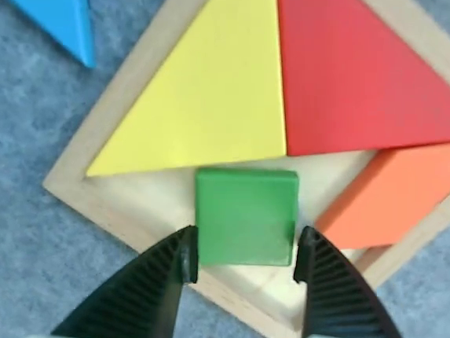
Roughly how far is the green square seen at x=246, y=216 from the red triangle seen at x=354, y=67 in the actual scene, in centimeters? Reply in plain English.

The direct distance between the green square seen at x=246, y=216 and the red triangle seen at x=354, y=67 works out to 5.9 centimeters.

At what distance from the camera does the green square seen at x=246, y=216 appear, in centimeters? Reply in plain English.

In camera coordinates, the green square seen at x=246, y=216 has a depth of 12.4 centimeters.

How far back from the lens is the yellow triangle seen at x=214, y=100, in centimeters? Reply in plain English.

From the lens, the yellow triangle seen at x=214, y=100 is about 11.2 centimeters away.

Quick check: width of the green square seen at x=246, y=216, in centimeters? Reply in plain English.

The green square seen at x=246, y=216 is approximately 3.6 centimeters in width.

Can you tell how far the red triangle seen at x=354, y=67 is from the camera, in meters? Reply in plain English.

From where the picture was taken, the red triangle seen at x=354, y=67 is about 0.109 meters away.

